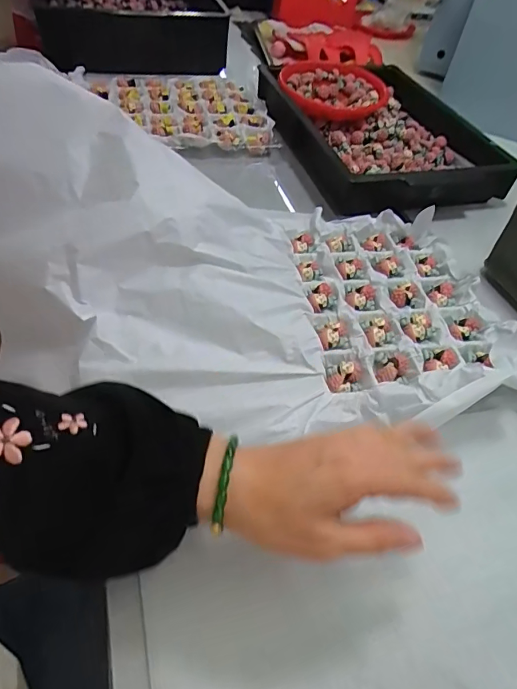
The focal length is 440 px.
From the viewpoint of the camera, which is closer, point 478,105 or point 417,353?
point 417,353

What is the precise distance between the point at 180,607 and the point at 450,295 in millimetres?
391

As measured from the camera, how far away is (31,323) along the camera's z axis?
388 mm

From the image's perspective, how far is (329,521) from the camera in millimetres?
227

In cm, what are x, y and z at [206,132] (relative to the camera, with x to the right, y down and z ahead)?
(-7.8, -32.0, 66.8)

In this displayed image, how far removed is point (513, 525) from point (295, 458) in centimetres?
21.4

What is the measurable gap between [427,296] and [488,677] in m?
0.327

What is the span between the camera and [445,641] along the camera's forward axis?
0.926 feet

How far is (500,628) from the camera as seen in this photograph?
0.951 ft

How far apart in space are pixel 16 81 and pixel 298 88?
45.4cm

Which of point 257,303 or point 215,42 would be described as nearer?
point 257,303

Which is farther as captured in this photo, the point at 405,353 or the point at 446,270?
the point at 446,270

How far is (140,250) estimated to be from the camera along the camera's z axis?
1.253ft

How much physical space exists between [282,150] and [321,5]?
733mm

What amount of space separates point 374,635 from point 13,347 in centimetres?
37.0

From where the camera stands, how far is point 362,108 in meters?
0.721

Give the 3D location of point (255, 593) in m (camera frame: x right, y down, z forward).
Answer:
(-0.002, 0.165, 0.293)

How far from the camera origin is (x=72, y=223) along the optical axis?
0.393 meters

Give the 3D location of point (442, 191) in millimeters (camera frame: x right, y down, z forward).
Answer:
(254, -211, 609)

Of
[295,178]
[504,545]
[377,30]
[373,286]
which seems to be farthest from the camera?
[377,30]

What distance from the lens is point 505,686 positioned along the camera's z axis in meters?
0.268

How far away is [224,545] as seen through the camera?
12.02 inches

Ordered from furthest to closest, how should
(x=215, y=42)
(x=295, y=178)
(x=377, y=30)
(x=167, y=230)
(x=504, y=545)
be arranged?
1. (x=377, y=30)
2. (x=215, y=42)
3. (x=295, y=178)
4. (x=167, y=230)
5. (x=504, y=545)
